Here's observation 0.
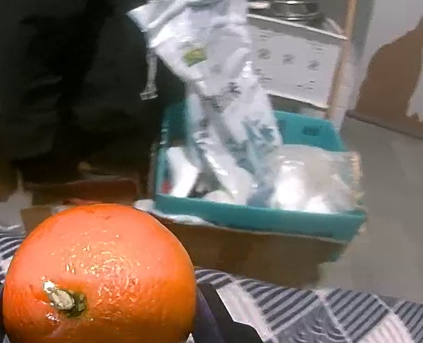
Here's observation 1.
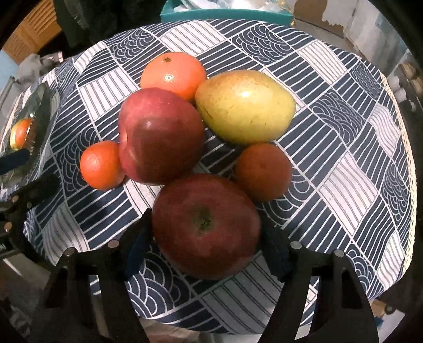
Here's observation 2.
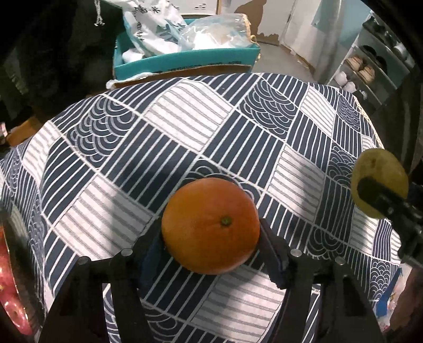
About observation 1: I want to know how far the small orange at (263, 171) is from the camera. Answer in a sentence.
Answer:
The small orange at (263, 171) sits about 10.4 cm away.
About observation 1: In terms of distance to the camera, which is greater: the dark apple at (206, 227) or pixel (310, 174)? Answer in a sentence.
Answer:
My answer is pixel (310, 174).
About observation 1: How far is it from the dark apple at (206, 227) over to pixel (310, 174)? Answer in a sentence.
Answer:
It comes to 12.4 cm.
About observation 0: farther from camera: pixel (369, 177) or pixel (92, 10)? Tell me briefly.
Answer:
pixel (369, 177)
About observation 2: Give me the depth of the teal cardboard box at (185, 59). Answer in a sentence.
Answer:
It's 27.3 cm away.
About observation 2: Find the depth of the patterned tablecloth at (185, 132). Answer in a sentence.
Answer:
That's 16.2 cm.
